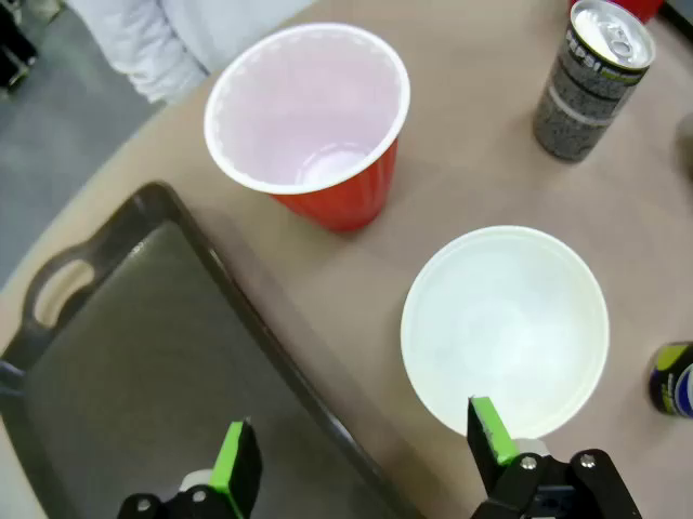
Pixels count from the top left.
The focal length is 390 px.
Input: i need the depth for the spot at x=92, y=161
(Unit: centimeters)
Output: 133.4cm
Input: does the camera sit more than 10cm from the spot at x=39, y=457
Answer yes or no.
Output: yes
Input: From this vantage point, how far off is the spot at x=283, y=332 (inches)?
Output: 9.3in
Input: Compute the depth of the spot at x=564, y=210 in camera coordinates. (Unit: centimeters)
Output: 24.4cm
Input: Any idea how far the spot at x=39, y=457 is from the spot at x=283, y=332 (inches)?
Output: 9.4in
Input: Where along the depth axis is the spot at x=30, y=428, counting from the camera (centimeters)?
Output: 23.0cm
